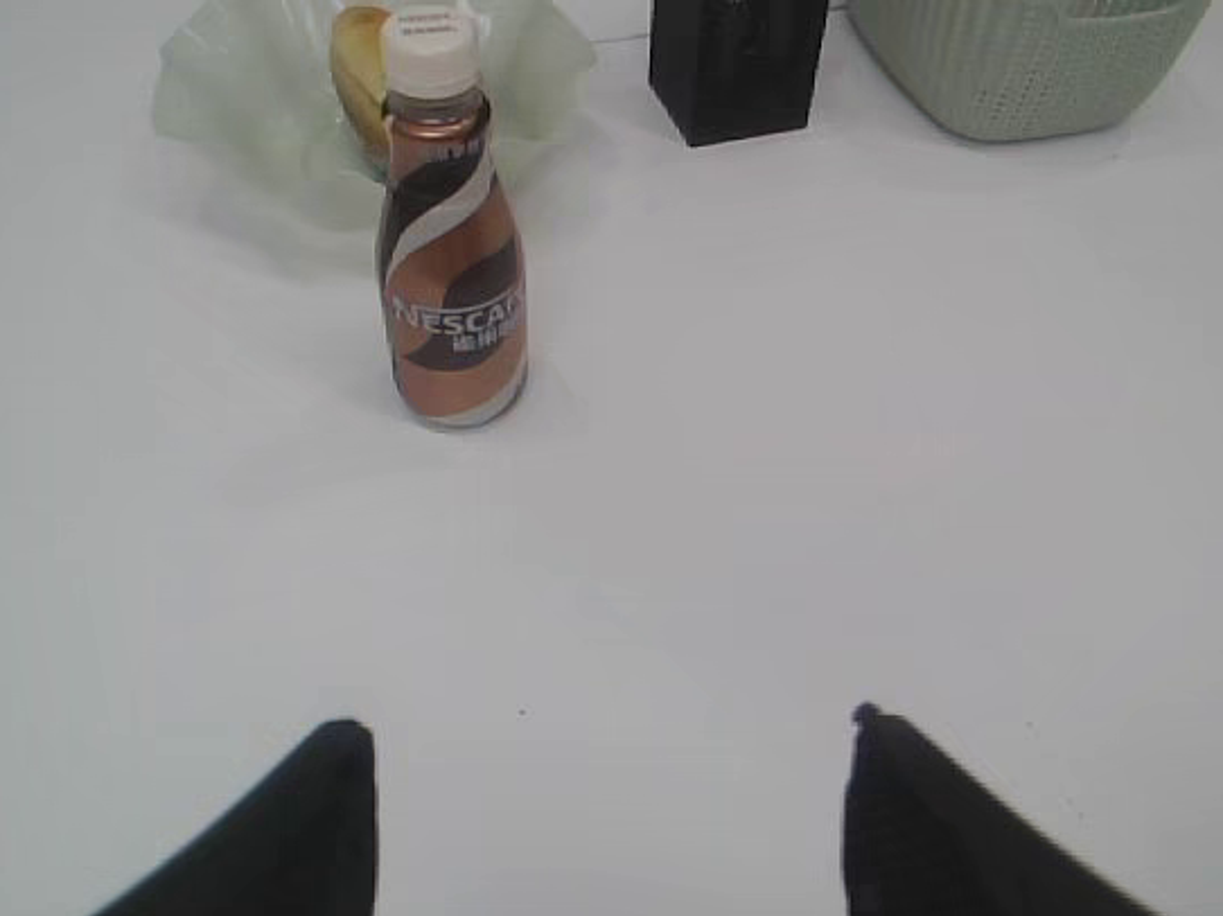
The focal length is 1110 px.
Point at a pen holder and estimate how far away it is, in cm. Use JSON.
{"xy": [732, 62], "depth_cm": 58.2}
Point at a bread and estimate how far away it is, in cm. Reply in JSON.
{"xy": [355, 55], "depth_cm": 54.5}
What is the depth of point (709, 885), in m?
0.356
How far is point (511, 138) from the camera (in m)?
0.592
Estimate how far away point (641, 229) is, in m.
0.567
